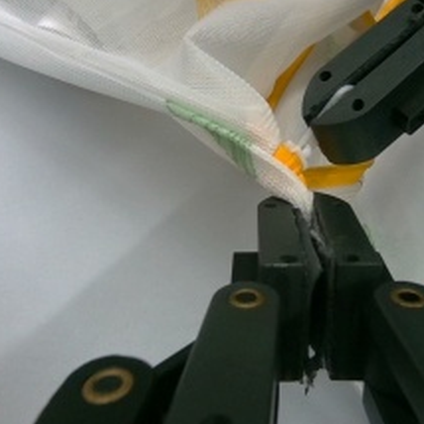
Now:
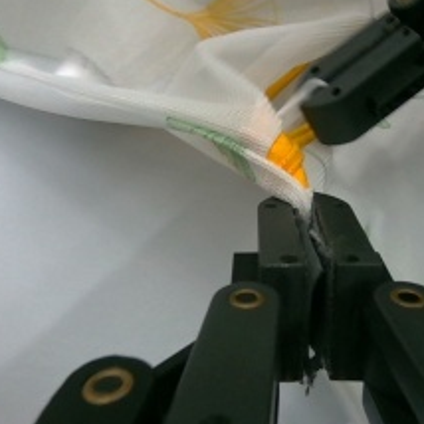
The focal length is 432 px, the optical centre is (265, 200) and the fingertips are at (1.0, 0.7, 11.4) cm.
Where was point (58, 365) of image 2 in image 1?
[54, 355]
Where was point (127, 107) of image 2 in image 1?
[124, 81]
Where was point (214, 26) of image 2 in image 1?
out of view
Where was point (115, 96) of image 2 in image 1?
[110, 65]
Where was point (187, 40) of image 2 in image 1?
out of view
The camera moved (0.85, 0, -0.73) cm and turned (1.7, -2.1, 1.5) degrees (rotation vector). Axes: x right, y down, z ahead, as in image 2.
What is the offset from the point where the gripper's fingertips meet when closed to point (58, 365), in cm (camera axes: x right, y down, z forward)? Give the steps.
Same point in image 1: (54, 355)
Lens distortion: small
With the camera's turn undone = (54, 355) rotated by (-1.7, 2.1, -1.5) degrees = (75, 372)
Shift in x = 75 − 58 = 17 px
Pixels from centre = 75 − 265 = -190 px
Depth = (focal length × move right − pixels from centre × move ahead) / shift = (432 × 0.85 − (-190) × (-0.73)) / 17 = (367.2 − 138.7) / 17 = 228.5 / 17 = 13.4 cm
Right of the camera = (x − centre x) × depth / focal length = (58 − 265) × 13.4 / 432 = -6.4 cm
Down from the camera = (y − centre y) × depth / focal length = (365 − 200) × 13.4 / 432 = 5.1 cm
Offset = (right, down, depth) − fingertips = (-6.4, 5.1, 13.4) − (1.0, 0.7, 11.4) = (-7.4, 4.4, 2.0) cm
Between the fingers? no
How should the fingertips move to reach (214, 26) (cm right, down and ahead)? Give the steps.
Same point in image 1: out of view, so can't triangulate
Depth by eye ≈ 20.0 cm
Right of the camera = (x − centre x) × depth / focal length = (214 − 265) × 20.0 / 432 = -2.4 cm
Down from the camera = (y − centre y) × depth / focal length = (26 − 200) × 20.0 / 432 = -8.1 cm
Offset = (right, down, depth) − fingertips = (-2.4, -8.1, 20.0) − (1.0, 0.7, 11.4) = (-3.4, -8.8, 8.6) cm
Between the fingers? no
